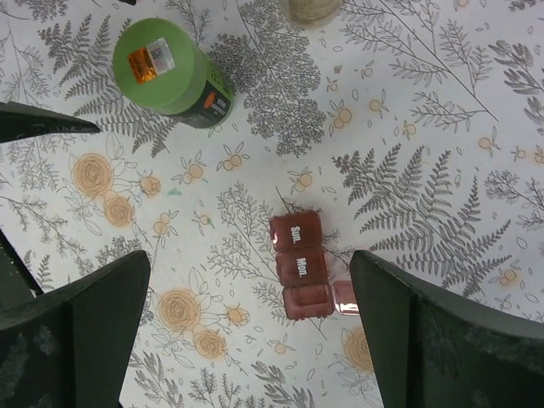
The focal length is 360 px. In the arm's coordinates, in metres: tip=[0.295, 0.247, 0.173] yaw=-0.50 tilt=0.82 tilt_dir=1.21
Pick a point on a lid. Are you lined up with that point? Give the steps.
Lid: at (162, 90)
Where the gripper would land if it went straight down: (275, 228)
Offset right in the image: about -0.056 m
Offset up in the image: about 0.087 m
Image right, in the arm's axes = (cos(yaw), sin(yaw)) = (cos(-0.50), sin(-0.50)) = (0.878, -0.479)
Image up, in the arm's axes = (-sin(yaw), cos(yaw)) = (0.479, 0.878)
Move = offset right * image right + offset up * image up = -0.056 * (0.878, -0.479) + 0.087 * (0.479, 0.878) = (-0.007, 0.103) m
Target = tip + move = (0.295, 0.247) + (-0.007, 0.103) = (0.288, 0.350) m
Distance to move = sqrt((-0.007)^2 + 0.103^2) = 0.103 m
Lined up (within 0.02 m)? 0.103 >= 0.02, so no
